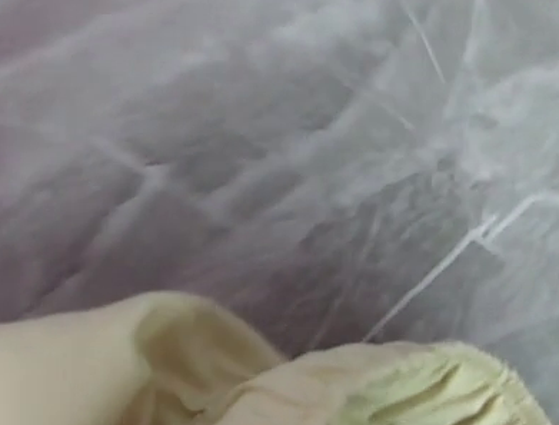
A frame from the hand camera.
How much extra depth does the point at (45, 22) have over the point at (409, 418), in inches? 1.9 inches
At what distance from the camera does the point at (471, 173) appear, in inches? 6.4 inches
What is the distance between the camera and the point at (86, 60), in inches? 6.9 inches
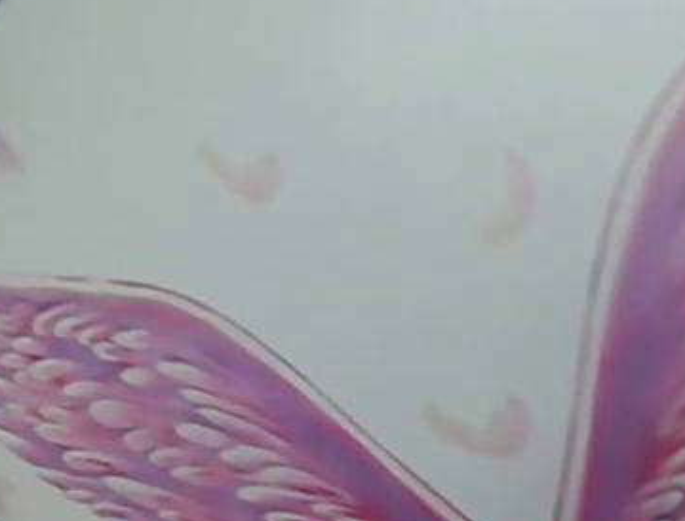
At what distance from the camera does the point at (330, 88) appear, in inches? 17.9 inches
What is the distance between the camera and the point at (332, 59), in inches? 17.7 inches
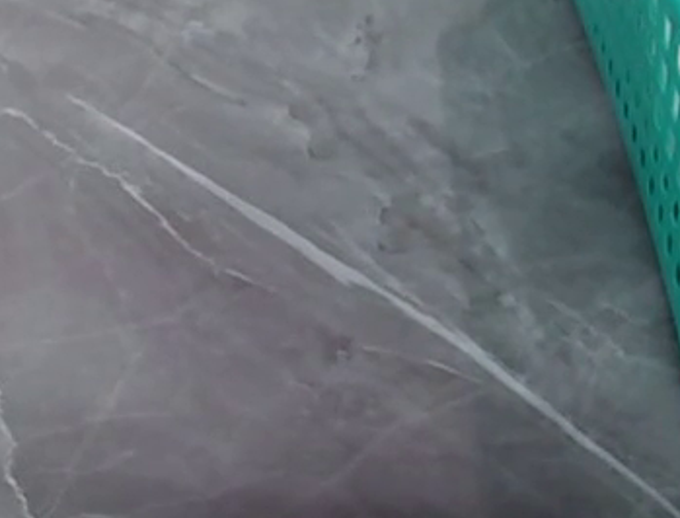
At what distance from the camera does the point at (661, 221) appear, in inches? 8.5 inches
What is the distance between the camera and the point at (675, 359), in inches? 8.3 inches
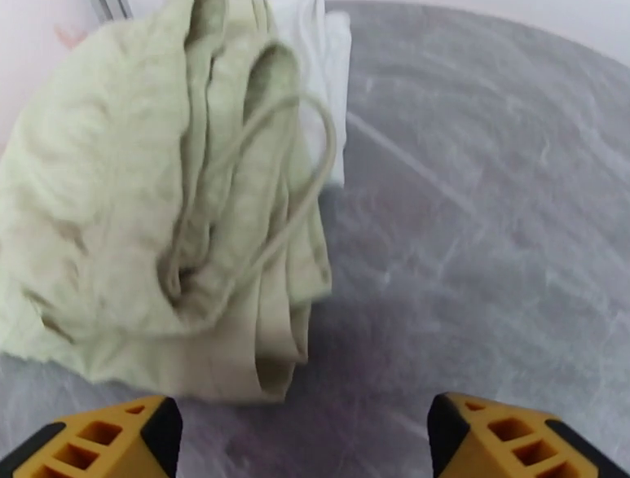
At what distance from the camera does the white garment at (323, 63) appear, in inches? 9.6 inches
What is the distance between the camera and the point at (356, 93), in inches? 9.2 inches
